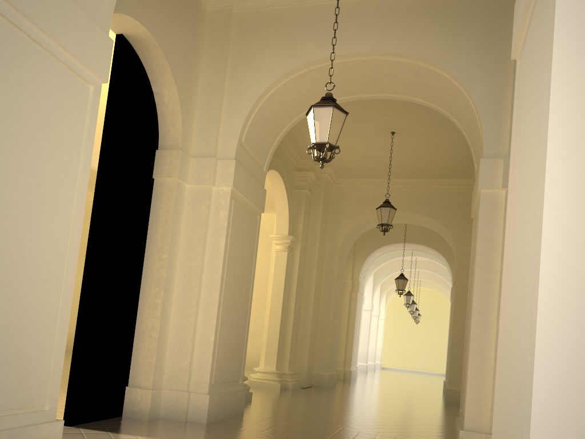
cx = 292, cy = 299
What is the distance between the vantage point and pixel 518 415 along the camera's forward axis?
97.0 inches

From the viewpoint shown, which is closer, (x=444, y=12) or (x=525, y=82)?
(x=525, y=82)

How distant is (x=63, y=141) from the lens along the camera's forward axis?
4.29m

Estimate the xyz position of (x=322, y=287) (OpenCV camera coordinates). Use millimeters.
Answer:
(952, -366, 15873)

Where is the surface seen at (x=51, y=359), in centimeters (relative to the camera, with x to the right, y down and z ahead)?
(-209, 52, 434)

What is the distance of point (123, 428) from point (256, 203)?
4257 mm

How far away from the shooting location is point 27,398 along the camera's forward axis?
4.11 metres

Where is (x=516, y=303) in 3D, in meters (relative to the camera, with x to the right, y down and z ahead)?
(1.26, 0.02, 2.82)

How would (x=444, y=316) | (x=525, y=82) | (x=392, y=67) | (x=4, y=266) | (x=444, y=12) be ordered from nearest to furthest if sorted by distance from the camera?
1. (x=525, y=82)
2. (x=4, y=266)
3. (x=444, y=12)
4. (x=392, y=67)
5. (x=444, y=316)

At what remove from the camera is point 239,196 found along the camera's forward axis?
26.2ft

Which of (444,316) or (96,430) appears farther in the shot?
(444,316)

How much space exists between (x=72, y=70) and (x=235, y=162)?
3484 millimetres

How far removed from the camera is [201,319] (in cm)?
757

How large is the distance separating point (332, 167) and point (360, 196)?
1475 millimetres

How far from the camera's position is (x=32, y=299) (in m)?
4.09

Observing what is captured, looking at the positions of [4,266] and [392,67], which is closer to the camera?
[4,266]

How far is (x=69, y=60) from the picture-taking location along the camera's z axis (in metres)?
4.30

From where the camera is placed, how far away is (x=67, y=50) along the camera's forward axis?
4229 mm

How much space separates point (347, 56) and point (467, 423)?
216 inches

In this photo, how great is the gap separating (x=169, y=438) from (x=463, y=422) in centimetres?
378

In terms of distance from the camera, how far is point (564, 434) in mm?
2106

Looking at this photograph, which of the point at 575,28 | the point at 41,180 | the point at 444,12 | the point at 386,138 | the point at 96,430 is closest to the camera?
the point at 575,28

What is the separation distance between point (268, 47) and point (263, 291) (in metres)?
14.0
